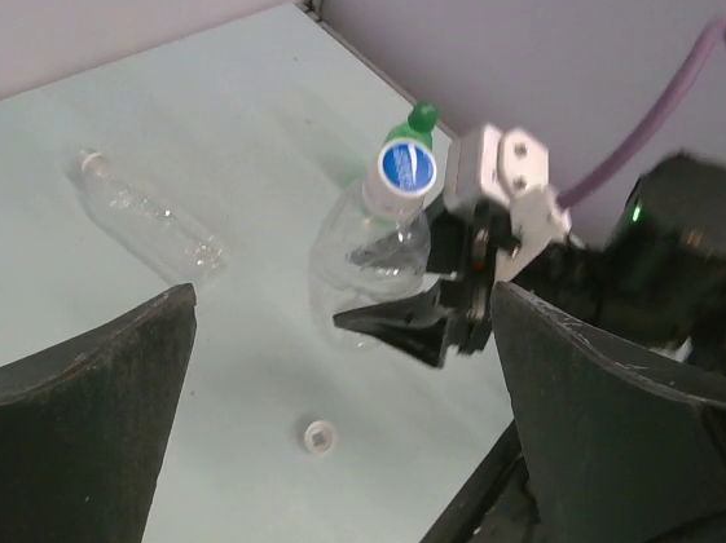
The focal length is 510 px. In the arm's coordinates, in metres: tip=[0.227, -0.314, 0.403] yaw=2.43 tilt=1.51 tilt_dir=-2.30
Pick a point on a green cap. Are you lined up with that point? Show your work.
Green cap: at (419, 124)
Where the gripper would land, going straight down: (244, 500)
Gap right in the picture: about 0.142 m
Gap up in the picture: about 0.362 m
Picture right, in the arm's axes = (cos(yaw), sin(yaw)) = (cos(2.43), sin(2.43)) = (-0.757, 0.653)
Picture up, in the arm's axes = (-sin(yaw), cos(yaw)) = (-0.653, -0.757)
Move = gap right * picture right + gap up * picture up = 0.142 * (-0.757, 0.653) + 0.362 * (-0.653, -0.757) = (-0.344, -0.181) m
Target = tip + move = (0.227, -0.314) + (-0.344, -0.181) = (-0.117, -0.495) m
Distance to move = sqrt((-0.344)^2 + (-0.181)^2) = 0.389 m
Lined up (within 0.02 m)? 0.389 >= 0.02, so no
